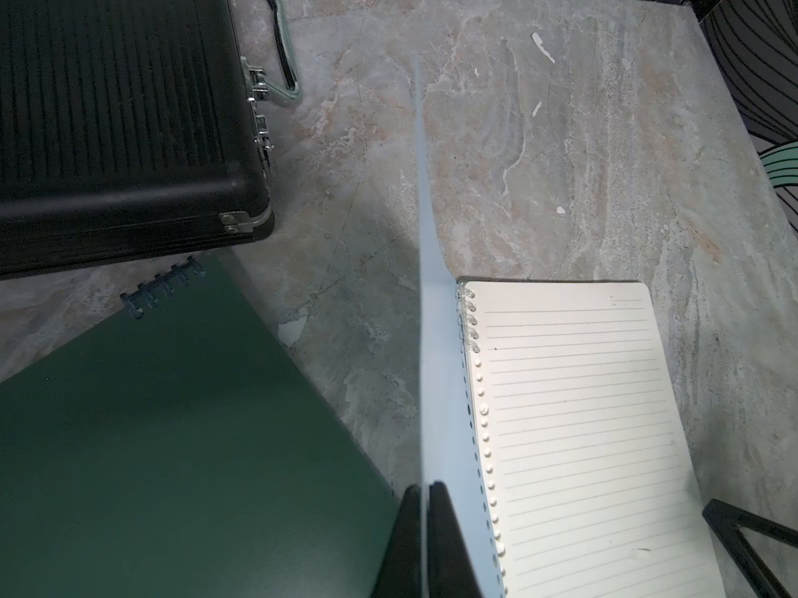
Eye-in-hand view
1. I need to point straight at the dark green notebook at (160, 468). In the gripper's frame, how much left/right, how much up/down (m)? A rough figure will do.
0.14 m left, then 0.07 m down
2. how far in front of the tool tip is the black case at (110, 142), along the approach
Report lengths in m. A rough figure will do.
Approximately 0.11 m
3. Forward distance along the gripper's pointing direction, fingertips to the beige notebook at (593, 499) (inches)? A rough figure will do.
Approximately 4 in
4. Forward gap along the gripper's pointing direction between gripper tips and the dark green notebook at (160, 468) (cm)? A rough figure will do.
Approximately 6 cm
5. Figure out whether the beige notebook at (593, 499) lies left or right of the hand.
Right
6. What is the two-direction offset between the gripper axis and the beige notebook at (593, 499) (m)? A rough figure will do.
0.12 m right, then 0.14 m down
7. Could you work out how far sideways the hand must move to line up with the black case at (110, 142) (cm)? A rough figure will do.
15 cm left
